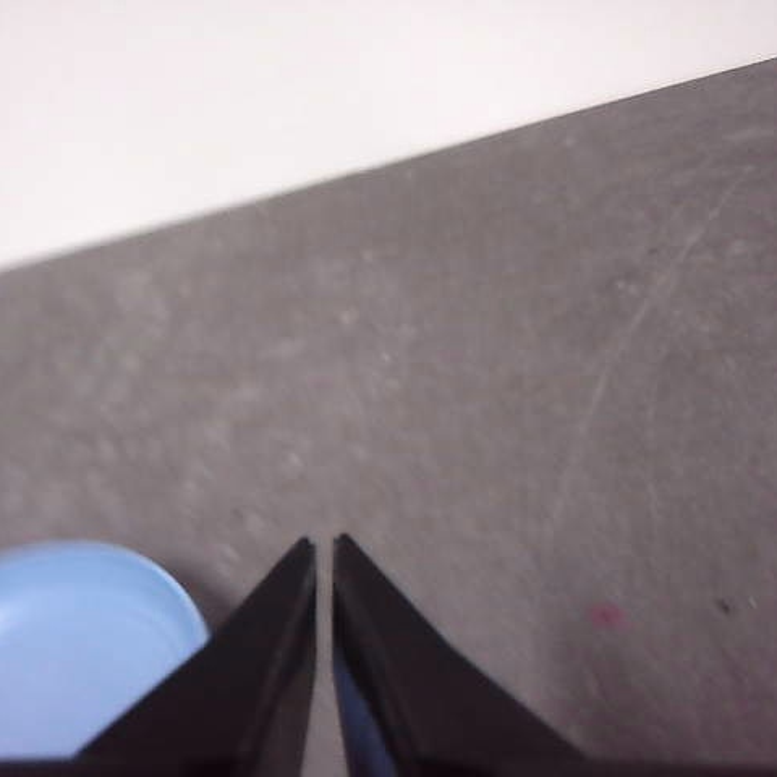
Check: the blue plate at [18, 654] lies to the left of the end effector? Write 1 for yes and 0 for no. 1
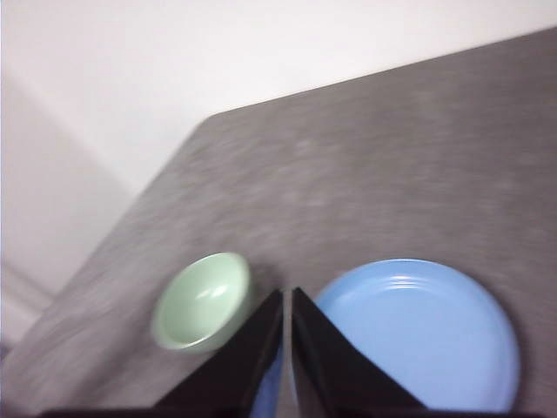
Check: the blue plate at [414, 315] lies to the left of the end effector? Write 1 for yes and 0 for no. 0
